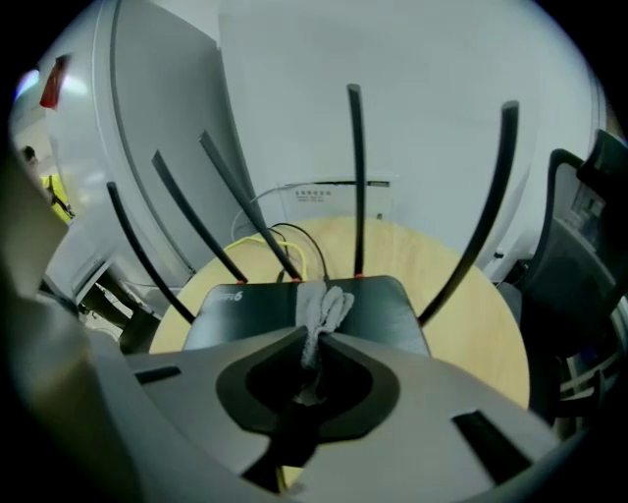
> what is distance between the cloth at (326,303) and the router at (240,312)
10.2 centimeters.
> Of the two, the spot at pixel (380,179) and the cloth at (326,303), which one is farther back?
The spot at pixel (380,179).
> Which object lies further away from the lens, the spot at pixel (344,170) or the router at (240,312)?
The spot at pixel (344,170).
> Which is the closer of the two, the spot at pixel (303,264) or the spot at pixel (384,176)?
The spot at pixel (303,264).
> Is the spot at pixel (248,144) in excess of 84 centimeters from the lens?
No.
